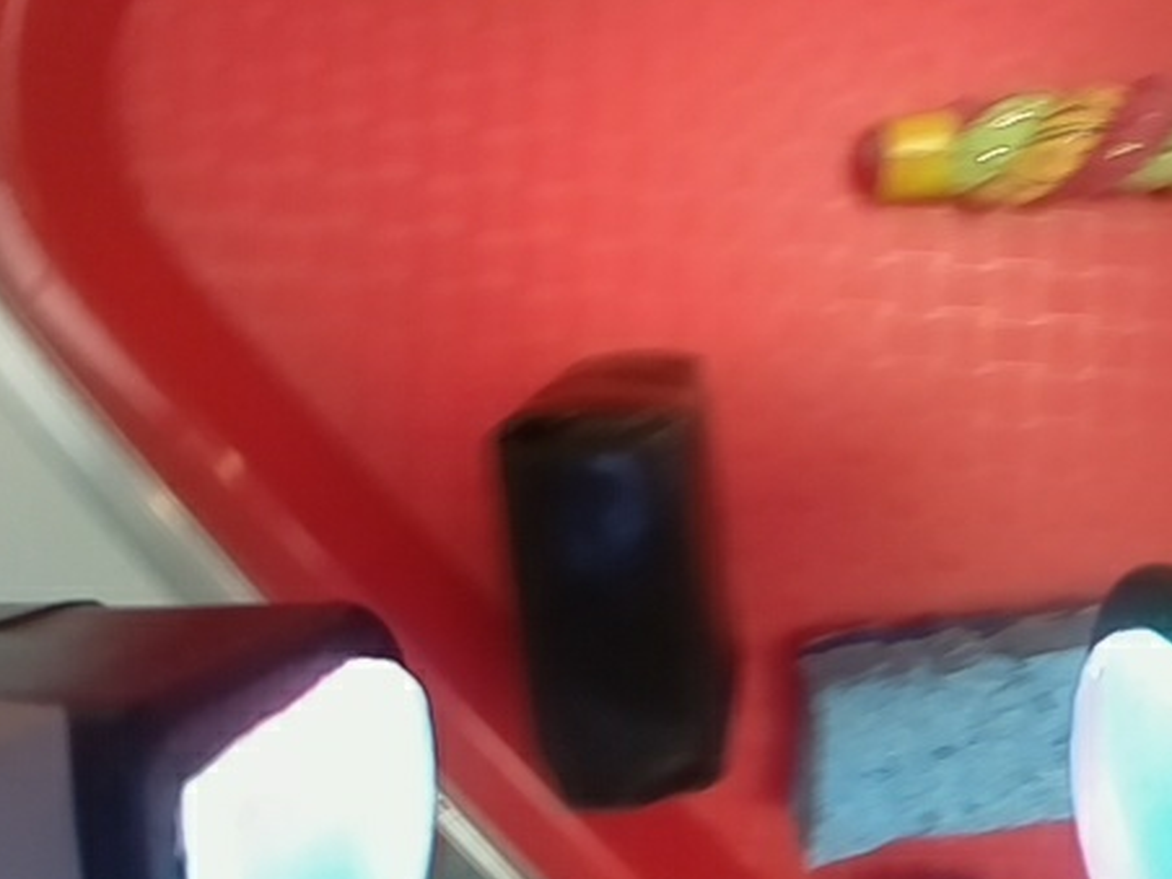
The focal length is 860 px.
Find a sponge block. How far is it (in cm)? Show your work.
Location: (939, 724)
Edge pixels: (935, 625), (959, 833)
Size in the image = √((959 - 935)² + (833 - 625)²) = 209 px
Actual size ≈ 2.9 cm
Depth = focal length × actual size / size in the image = 860 × 2.9 / 209 = 11.9 cm
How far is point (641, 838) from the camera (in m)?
0.13
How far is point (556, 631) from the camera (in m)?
0.09
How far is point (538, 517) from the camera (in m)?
0.09
